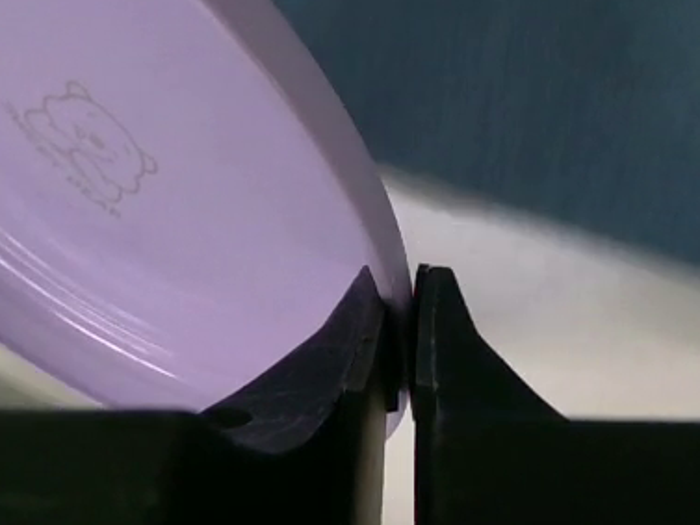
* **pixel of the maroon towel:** Not in the image.
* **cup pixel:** No cup visible.
* **farther from camera (the spot at pixel [134, 284] vs the spot at pixel [400, 30]):** The spot at pixel [400, 30].
* **estimated depth of the plate at [69, 119]:** 16 centimetres.
